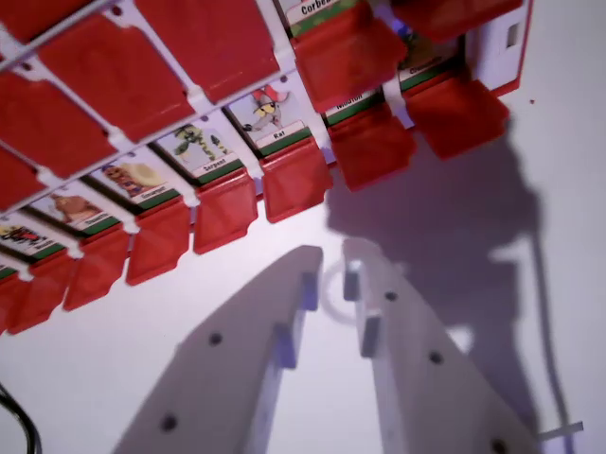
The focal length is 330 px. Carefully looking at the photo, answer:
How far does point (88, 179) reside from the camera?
0.432ft

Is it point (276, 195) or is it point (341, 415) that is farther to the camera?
point (341, 415)

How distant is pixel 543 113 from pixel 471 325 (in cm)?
10.4

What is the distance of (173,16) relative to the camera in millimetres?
87

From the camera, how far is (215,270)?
0.171 metres

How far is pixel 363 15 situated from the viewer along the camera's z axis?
0.099m

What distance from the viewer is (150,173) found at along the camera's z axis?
13.7 centimetres

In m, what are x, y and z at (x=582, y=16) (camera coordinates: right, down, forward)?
(0.115, -0.082, 0.132)

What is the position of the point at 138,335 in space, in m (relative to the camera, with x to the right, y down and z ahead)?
(-0.092, 0.067, 0.183)

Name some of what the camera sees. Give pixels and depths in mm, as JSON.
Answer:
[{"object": "pale counter", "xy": [115, 331], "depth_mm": 184}]

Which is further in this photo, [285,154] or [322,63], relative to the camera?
[285,154]

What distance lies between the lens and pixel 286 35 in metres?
0.100

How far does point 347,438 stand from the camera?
18.3 centimetres

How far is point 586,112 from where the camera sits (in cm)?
14.0

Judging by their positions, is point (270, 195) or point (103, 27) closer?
point (103, 27)

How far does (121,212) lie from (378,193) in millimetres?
115

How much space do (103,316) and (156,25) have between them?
160 millimetres

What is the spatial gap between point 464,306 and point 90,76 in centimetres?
17.8
